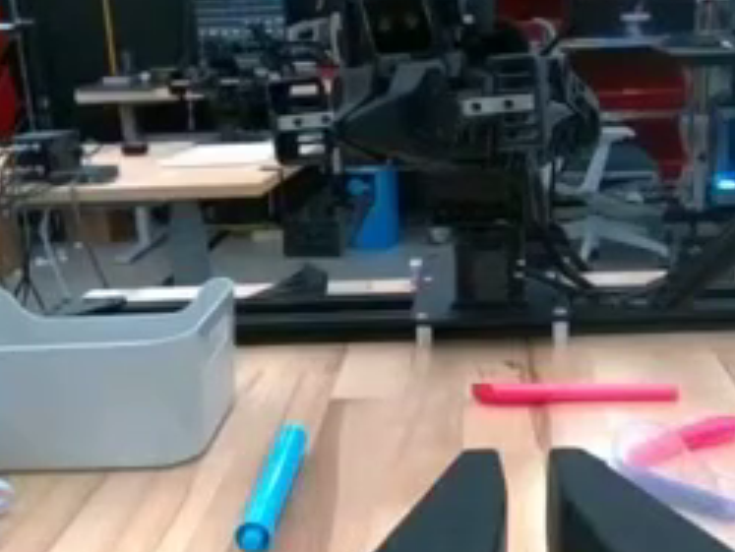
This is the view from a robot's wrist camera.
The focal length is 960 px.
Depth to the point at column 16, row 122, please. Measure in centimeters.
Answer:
508.1 cm
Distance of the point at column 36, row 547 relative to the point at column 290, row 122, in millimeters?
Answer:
302 mm
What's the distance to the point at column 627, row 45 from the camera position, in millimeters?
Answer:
3897 mm
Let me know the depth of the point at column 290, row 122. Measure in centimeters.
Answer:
63.4 cm
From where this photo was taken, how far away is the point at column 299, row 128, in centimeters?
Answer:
63.0 cm
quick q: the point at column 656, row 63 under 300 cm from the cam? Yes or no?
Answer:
no
